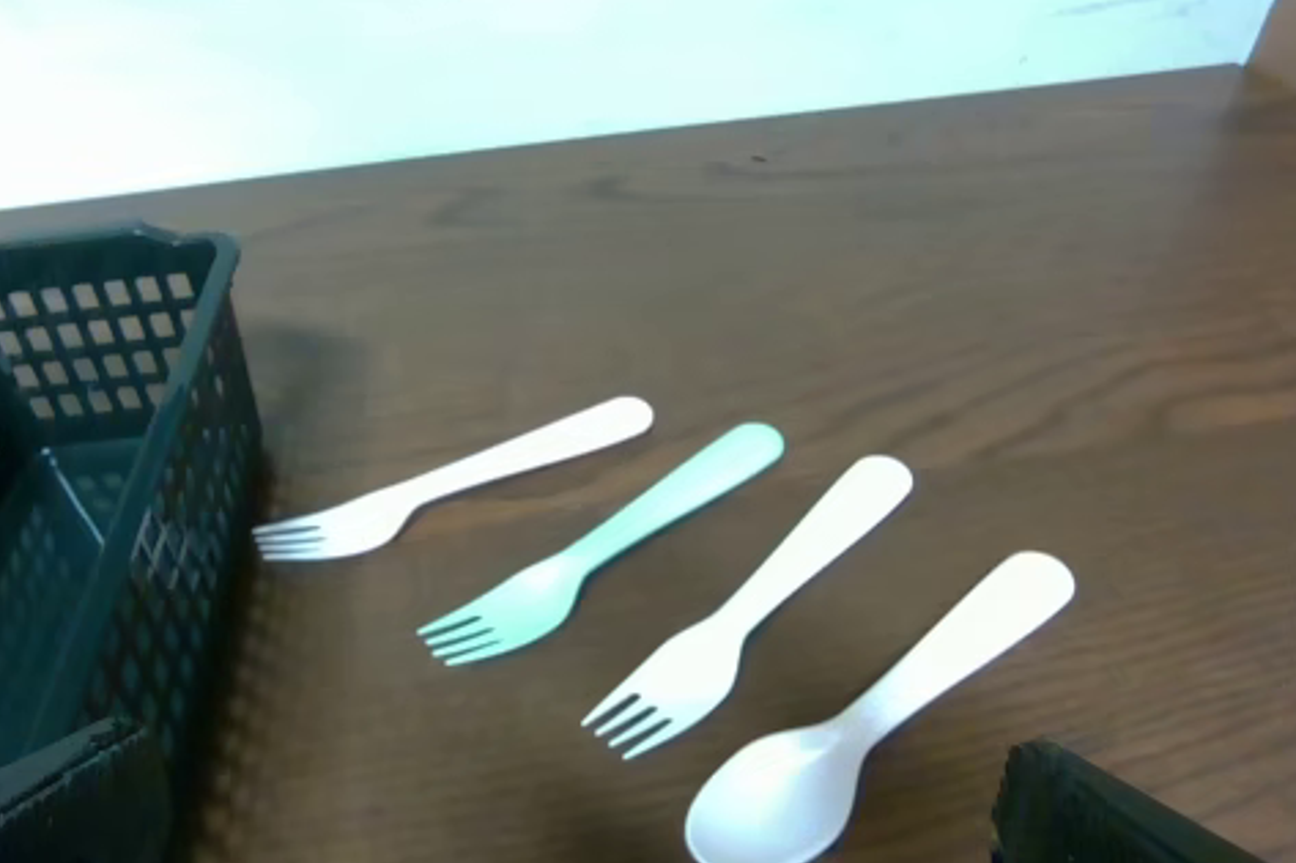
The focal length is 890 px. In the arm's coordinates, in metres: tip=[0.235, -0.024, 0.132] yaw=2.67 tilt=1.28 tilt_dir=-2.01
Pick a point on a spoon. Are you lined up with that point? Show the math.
Spoon: pixel (774, 806)
Going straight down, the gripper lands: below the image
Offset right in the image ≈ 0.038 m
Offset up in the image ≈ 0.073 m
Image right, in the arm's axes = (cos(yaw), sin(yaw)) = (cos(2.67), sin(2.67)) = (-0.891, 0.454)
Image up, in the arm's axes = (-sin(yaw), cos(yaw)) = (-0.454, -0.891)
Move = offset right × image right + offset up × image up = 0.038 × (-0.891, 0.454) + 0.073 × (-0.454, -0.891) = (-0.067, -0.048) m
New position = tip + move = (0.235, -0.024) + (-0.067, -0.048) = (0.168, -0.072) m
Length of the move = √((-0.067)² + (-0.048)²) = 0.082 m
Lined up (within 0.02 m)? 0.082 ≥ 0.02, so no
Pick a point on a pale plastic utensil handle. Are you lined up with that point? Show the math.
Pale plastic utensil handle: pixel (869, 489)
Going straight down, the gripper lands: below the image
Offset right in the image ≈ 0.093 m
Offset up in the image ≈ 0.193 m
Image right, in the arm's axes = (cos(yaw), sin(yaw)) = (cos(2.67), sin(2.67)) = (-0.891, 0.454)
Image up, in the arm's axes = (-sin(yaw), cos(yaw)) = (-0.454, -0.891)
Move = offset right × image right + offset up × image up = 0.093 × (-0.891, 0.454) + 0.193 × (-0.454, -0.891) = (-0.170, -0.130) m
New position = tip + move = (0.235, -0.024) + (-0.170, -0.130) = (0.065, -0.154) m
Length of the move = √((-0.170)² + (-0.130)²) = 0.214 m
Lined up (within 0.02 m)? 0.214 ≥ 0.02, so no
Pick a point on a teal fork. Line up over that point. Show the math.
Teal fork: pixel (521, 606)
Going straight down, the gripper lands: below the image
Offset right in the image ≈ -0.033 m
Offset up in the image ≈ 0.146 m
Image right, in the arm's axes = (cos(yaw), sin(yaw)) = (cos(2.67), sin(2.67)) = (-0.891, 0.454)
Image up, in the arm's axes = (-sin(yaw), cos(yaw)) = (-0.454, -0.891)
Move = offset right × image right + offset up × image up = -0.033 × (-0.891, 0.454) + 0.146 × (-0.454, -0.891) = (-0.037, -0.145) m
New position = tip + move = (0.235, -0.024) + (-0.037, -0.145) = (0.198, -0.169) m
Length of the move = √((-0.037)² + (-0.145)²) = 0.150 m
Lined up before moving (within 0.02 m)? 0.150 ≥ 0.02, so no
